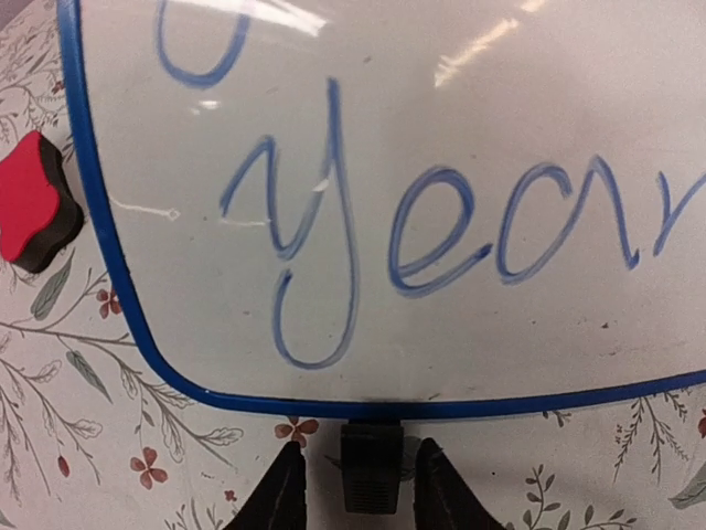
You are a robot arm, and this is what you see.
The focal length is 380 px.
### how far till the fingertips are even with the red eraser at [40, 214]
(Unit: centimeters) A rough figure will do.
The red eraser at [40, 214]: 5cm.

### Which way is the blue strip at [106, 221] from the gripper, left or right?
Left, as far as I can tell.

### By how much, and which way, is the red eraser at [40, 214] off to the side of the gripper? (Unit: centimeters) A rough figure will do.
Around 13cm to the left.

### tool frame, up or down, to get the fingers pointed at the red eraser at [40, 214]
It's up in the gripper's frame.

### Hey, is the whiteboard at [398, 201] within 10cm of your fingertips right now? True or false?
true

